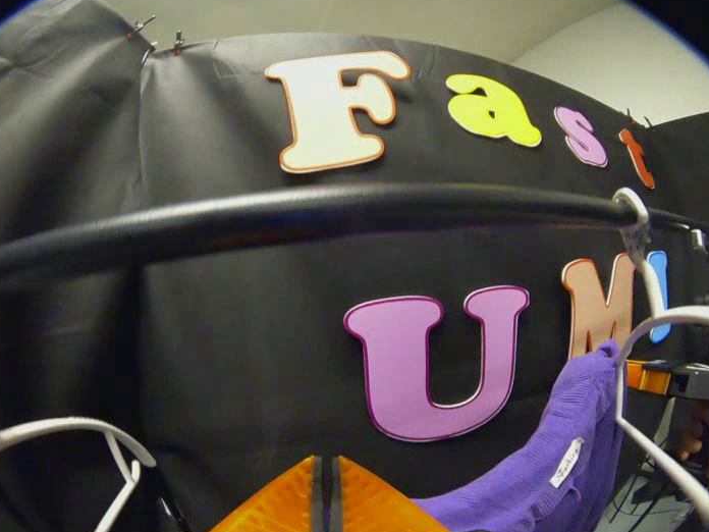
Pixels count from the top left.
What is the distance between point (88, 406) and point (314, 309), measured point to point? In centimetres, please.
About 33.1 centimetres

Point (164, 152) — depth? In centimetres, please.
About 43.9 centimetres

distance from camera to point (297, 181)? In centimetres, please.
About 48.5 centimetres

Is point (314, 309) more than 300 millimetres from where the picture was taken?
Yes

